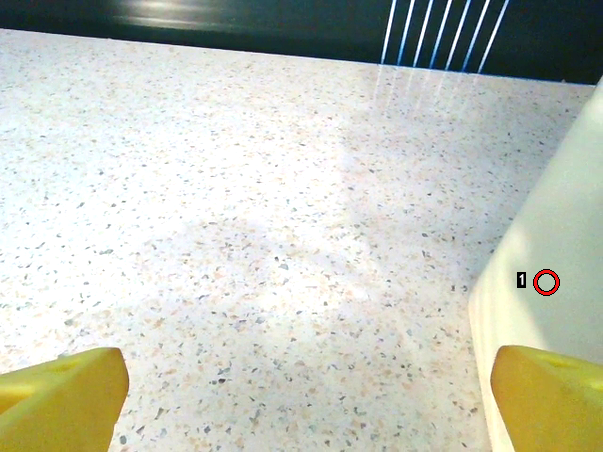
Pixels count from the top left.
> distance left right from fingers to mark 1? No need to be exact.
Right 4 inches
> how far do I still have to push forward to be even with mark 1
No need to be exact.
~2 inches
